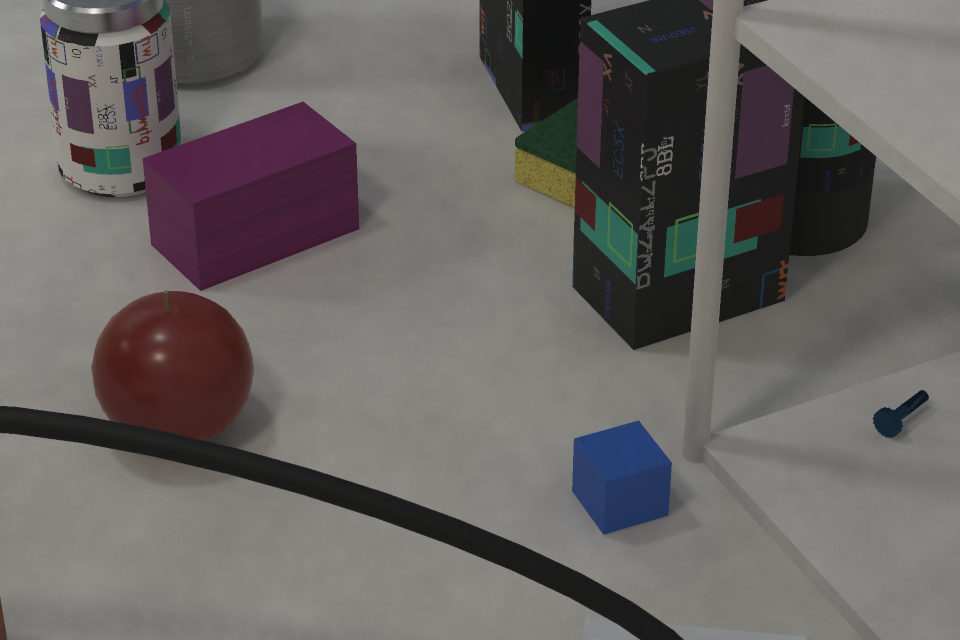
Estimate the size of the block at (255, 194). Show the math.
Real span ≈ 11.7 cm
Opposite edges: (150, 232), (356, 159)
Span in pixels = √((356 - 150)² + (232 - 159)²) = 219 px
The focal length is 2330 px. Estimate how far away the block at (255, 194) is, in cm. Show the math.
Distance from the camera = focal length × real span / span in pixels = 2330 × 11.7 / 219 = 124.5 cm
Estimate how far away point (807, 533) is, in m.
1.051
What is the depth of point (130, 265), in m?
1.237
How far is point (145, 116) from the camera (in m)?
1.261
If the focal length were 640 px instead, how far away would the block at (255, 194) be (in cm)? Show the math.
Distance from the camera = focal length × real span / span in pixels = 640 × 11.7 / 219 = 34.2 cm
